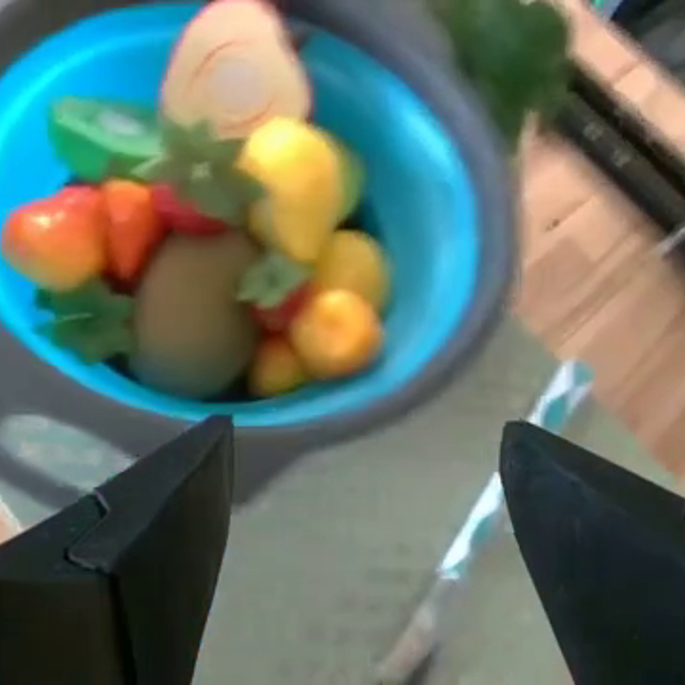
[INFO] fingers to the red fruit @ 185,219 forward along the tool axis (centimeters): 11.4
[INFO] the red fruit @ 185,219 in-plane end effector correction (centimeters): 5.3 to the left / 2.5 up
